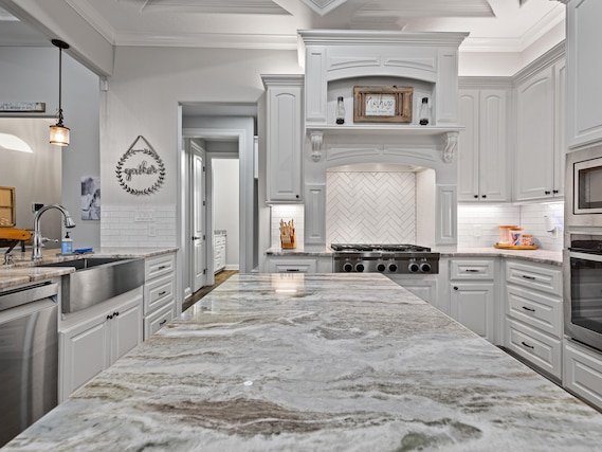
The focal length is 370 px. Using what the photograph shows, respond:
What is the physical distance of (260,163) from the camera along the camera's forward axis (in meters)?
3.96

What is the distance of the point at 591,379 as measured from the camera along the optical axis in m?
2.07

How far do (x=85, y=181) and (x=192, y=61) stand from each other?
1717mm

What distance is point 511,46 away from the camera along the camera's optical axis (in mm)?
3801

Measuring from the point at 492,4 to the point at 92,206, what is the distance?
4367mm

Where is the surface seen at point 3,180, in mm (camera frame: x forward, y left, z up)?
(5957, 4655, 714)

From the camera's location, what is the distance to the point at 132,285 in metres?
2.87

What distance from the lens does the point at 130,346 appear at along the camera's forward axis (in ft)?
9.47

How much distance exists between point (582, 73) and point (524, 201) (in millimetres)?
1450

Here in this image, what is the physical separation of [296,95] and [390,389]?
3400mm

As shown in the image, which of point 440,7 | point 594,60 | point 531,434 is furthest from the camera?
point 440,7

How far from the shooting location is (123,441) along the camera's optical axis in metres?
0.44

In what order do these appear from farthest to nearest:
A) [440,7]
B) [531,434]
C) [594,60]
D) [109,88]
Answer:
[109,88] → [440,7] → [594,60] → [531,434]

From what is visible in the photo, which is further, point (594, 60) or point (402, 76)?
point (402, 76)

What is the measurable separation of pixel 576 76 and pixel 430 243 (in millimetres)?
1798

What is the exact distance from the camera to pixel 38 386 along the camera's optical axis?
189 cm

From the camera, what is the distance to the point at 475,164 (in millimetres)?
3631

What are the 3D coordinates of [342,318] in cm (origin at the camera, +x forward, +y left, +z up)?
(100, -11, -25)

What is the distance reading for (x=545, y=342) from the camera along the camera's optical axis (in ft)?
8.90

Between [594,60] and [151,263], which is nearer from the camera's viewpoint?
[594,60]

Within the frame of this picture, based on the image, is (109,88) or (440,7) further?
(109,88)

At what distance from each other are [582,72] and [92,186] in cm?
439

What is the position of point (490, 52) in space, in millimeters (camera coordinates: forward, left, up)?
(3872, -2019, 1848)
